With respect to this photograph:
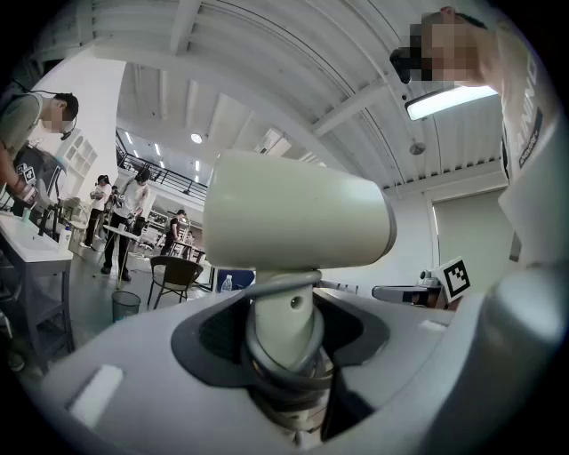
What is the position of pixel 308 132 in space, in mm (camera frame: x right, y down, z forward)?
(332, -1149, 1440)

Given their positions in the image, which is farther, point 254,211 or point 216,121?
point 216,121

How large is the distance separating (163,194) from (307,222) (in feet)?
23.74

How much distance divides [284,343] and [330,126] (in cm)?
187.5

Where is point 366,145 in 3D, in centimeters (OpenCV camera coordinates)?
(125.7, -120.1, 161.9)

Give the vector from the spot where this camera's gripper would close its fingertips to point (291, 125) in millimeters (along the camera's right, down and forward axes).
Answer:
(102, -1249, 1267)

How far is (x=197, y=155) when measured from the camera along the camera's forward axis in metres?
5.82

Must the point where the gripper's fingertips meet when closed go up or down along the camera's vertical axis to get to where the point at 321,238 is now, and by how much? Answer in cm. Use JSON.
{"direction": "up", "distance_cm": 4.7}

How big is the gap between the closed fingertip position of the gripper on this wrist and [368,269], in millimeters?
2824

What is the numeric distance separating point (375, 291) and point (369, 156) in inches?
92.97

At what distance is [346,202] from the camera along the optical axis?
0.07 metres

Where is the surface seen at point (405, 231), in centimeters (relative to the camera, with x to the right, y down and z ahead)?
(225.4, 9.9, 193.1)

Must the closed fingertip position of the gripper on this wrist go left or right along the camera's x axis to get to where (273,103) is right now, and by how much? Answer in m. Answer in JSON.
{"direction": "left", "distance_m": 0.102}

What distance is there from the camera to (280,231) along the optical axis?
0.212ft

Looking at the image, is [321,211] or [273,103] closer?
[321,211]

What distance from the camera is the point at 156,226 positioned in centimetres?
449.0

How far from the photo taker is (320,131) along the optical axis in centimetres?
144.2

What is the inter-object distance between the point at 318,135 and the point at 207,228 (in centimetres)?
191.2

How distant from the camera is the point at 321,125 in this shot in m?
1.38

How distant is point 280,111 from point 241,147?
5.97m

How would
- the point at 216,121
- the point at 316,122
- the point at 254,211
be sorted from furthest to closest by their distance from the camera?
the point at 216,121 → the point at 316,122 → the point at 254,211

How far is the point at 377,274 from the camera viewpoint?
2105mm

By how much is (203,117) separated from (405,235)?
27.199 ft

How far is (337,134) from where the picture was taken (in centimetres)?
161.2

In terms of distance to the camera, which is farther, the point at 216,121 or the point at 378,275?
the point at 216,121

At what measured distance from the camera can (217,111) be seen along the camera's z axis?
435.6 cm

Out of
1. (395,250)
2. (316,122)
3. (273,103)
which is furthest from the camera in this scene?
(395,250)
